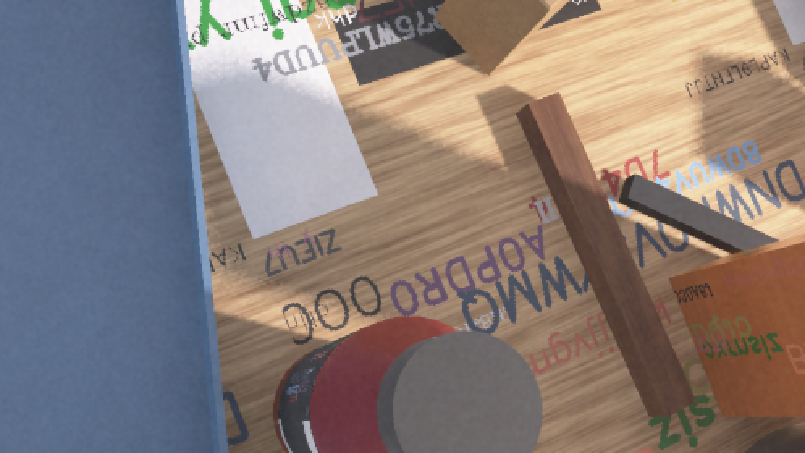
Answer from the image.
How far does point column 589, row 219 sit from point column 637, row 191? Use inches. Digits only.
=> 1.0
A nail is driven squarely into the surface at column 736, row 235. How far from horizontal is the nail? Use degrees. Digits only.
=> 89
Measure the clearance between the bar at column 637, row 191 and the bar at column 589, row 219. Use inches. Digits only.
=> 0.4
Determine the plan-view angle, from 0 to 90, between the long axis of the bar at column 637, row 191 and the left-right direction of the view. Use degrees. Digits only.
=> 20
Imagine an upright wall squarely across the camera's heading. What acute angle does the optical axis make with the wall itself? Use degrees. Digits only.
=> 20
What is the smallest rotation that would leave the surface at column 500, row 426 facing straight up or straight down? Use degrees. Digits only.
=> 0
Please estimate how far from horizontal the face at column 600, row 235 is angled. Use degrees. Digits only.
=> 0
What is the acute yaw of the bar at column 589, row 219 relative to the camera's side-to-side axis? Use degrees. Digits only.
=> 66
